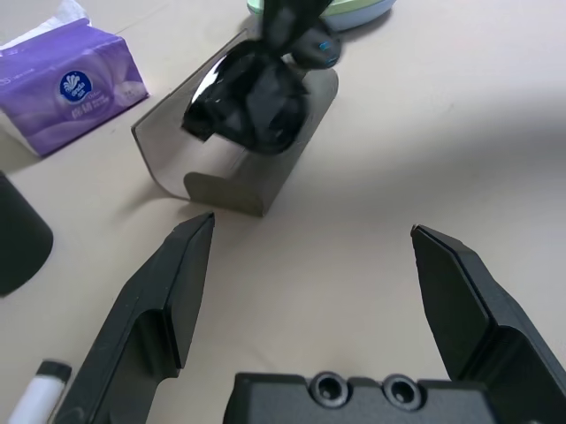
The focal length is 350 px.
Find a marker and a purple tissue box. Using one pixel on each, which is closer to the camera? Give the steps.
Marker: at (36, 405), depth ≈ 14.7 cm
Purple tissue box: at (69, 79), depth ≈ 29.0 cm
Depths: 14.7 < 29.0
Closer to the camera: marker
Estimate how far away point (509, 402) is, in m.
0.075
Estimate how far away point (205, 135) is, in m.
0.173
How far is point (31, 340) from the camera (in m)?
0.183
